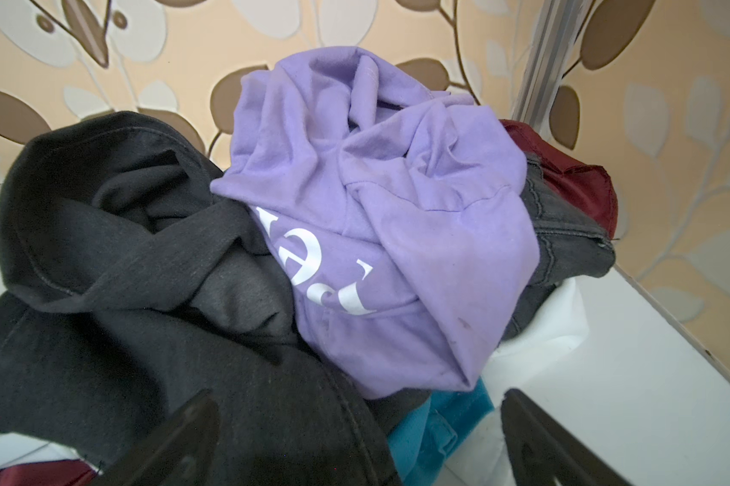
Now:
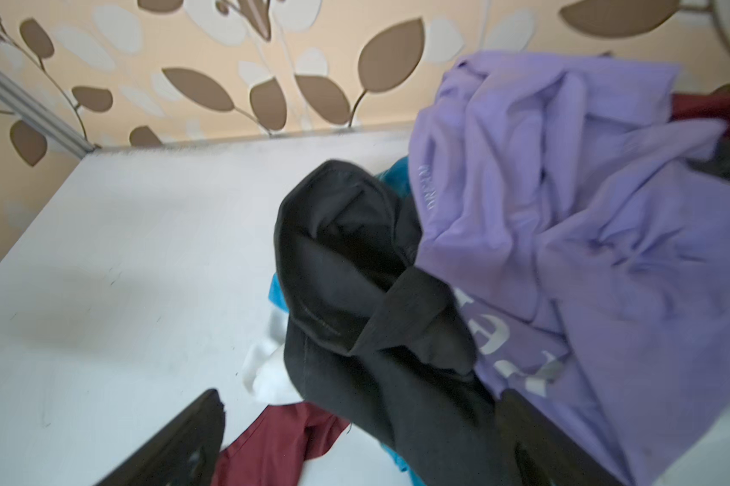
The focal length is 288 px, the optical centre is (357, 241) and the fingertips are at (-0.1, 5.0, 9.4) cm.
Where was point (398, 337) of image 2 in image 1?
[176, 273]
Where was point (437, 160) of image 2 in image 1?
[249, 108]
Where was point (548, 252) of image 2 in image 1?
[347, 153]
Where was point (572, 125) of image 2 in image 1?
[368, 85]
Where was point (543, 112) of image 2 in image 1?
[348, 84]
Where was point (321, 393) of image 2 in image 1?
[24, 397]
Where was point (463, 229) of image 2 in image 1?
[267, 146]
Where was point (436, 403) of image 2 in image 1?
[223, 354]
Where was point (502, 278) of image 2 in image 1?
[306, 187]
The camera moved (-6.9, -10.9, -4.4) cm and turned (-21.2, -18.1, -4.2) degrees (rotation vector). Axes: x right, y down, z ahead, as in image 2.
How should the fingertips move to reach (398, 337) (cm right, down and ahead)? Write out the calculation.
In image 1: (176, 273)
Lens distortion: small
Corrected for the turn = (176, 273) rotated by (21.2, 18.1, 4.2) degrees = (284, 158)
Parallax in y = 158 - 337 = -179 px
Pixels from centre = 158 - 241 = -83 px
Depth = (focal length * move down - pixels from centre * move ahead) / parallax = (288 * (-10.9) - (-83) * (-4.4)) / (-179) = (-3139.2 - 365.2) / (-179) = -3504.4 / (-179) = 19.6 cm
Right of the camera ~ 2.8 cm
Down from the camera ~ 6.1 cm
Offset = (right, down, depth) - fingertips = (2.8, 6.1, 19.6) - (-0.1, 5.0, 9.4) = (2.9, 1.1, 10.2) cm
If I closed now, would that point be between the fingertips? no
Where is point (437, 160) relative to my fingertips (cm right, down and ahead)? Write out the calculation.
In image 1: (249, 108)
Lens distortion: small
Corrected for the turn = (249, 108) rotated by (21.2, 18.1, 4.2) degrees = (345, -46)
Parallax in y = -46 - 160 = -206 px
Pixels from centre = -46 - 241 = -287 px
Depth = (focal length * move down - pixels from centre * move ahead) / parallax = (288 * (-10.9) - (-287) * (-4.4)) / (-206) = (-3139.2 - 1262.8) / (-206) = -4402 / (-206) = 21.4 cm
Right of the camera ~ 5.9 cm
Down from the camera ~ -5.7 cm
Offset = (right, down, depth) - fingertips = (5.9, -5.7, 21.4) - (-0.1, 5.0, 9.4) = (6.0, -10.7, 12.0) cm
If I closed now, would that point be between the fingertips? no
